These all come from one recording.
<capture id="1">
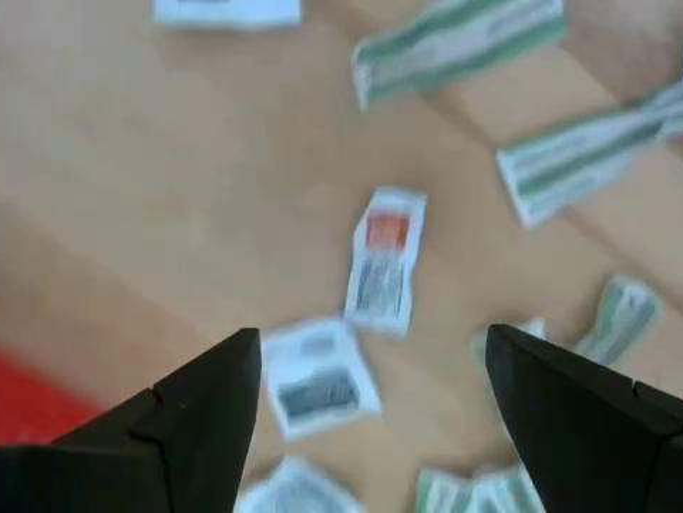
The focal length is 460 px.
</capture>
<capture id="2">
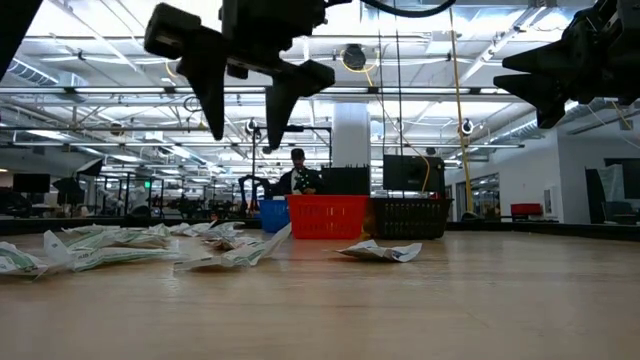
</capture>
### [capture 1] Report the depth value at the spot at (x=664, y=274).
20.7 cm

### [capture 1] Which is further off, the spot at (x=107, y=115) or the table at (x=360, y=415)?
the table at (x=360, y=415)

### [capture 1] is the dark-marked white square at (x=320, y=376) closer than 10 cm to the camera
no

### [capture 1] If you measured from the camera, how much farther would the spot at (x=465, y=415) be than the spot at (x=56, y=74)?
4.9 cm

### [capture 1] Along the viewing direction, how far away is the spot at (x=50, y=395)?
20.6 cm

